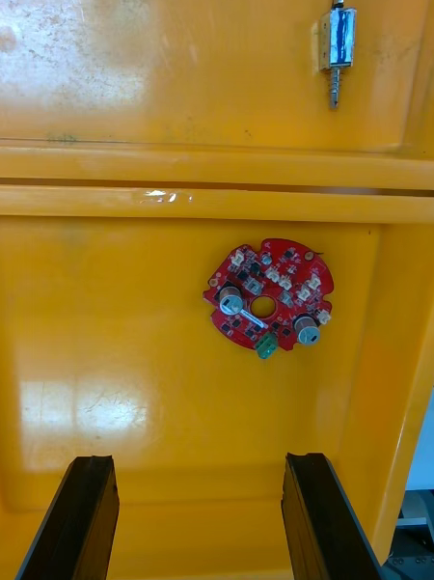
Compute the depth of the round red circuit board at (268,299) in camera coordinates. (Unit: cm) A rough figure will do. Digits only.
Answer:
29
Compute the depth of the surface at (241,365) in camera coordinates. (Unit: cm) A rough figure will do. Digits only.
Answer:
31
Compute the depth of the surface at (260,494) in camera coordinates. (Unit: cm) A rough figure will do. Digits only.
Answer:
36
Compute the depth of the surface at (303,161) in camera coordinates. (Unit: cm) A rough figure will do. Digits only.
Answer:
20
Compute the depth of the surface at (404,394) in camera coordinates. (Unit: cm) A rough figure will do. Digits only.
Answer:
26
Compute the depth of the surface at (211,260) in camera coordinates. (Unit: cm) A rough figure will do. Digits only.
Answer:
28
